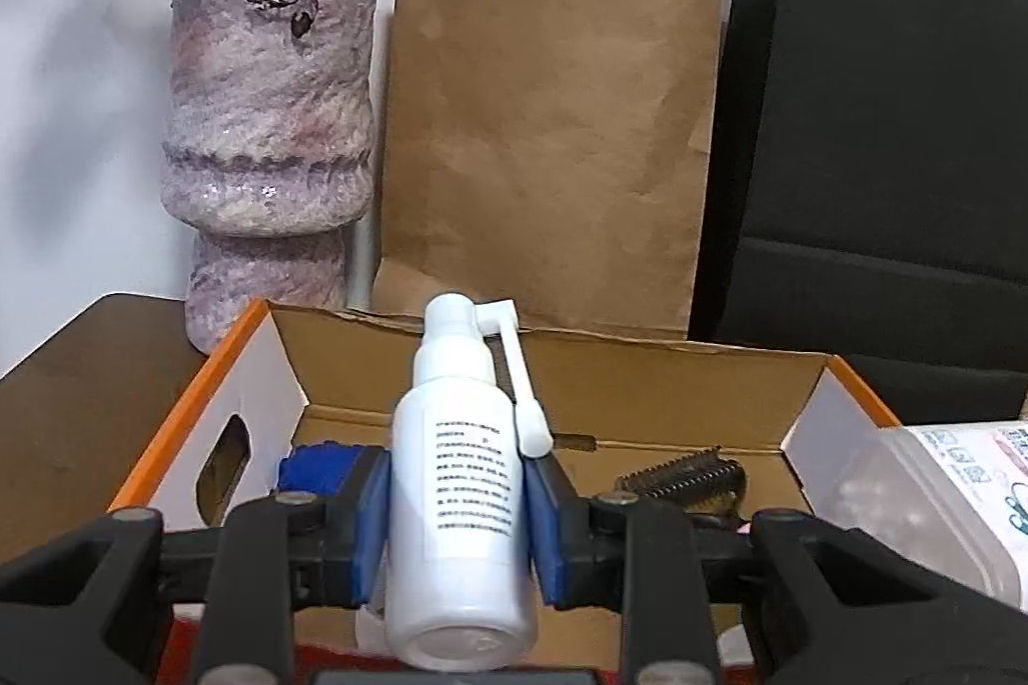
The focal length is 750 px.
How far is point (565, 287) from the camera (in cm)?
45.5
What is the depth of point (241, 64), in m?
0.38
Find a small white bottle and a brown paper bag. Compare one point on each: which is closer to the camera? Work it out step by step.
Small white bottle: at (460, 610), depth ≈ 11.2 cm
Brown paper bag: at (550, 100), depth ≈ 43.4 cm
Compare the depths: 11.2 < 43.4
Closer: small white bottle
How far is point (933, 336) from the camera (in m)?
0.40
